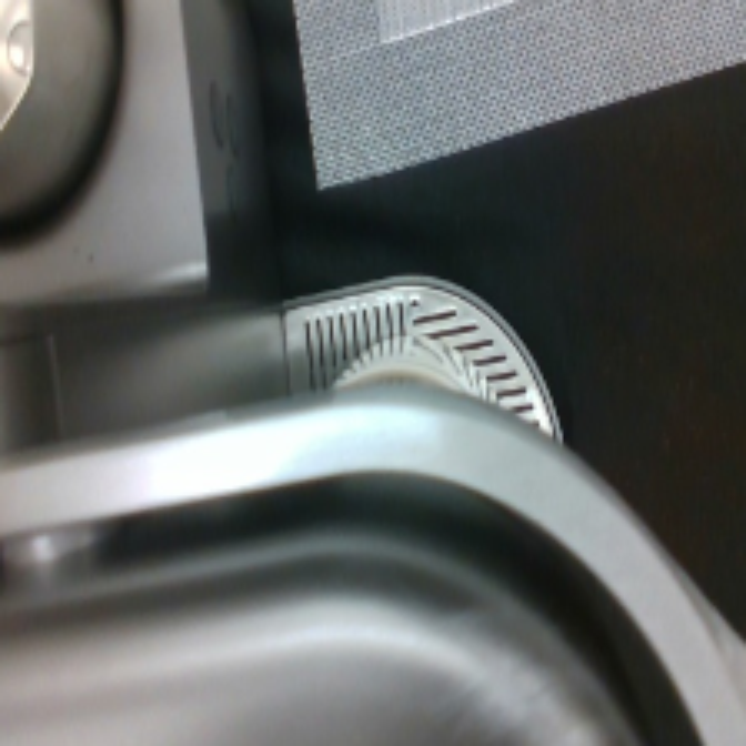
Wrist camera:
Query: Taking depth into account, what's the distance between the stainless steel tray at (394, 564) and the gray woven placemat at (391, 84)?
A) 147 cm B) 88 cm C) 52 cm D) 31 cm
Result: D
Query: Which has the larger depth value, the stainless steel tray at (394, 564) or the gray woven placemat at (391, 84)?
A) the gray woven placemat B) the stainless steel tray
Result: A
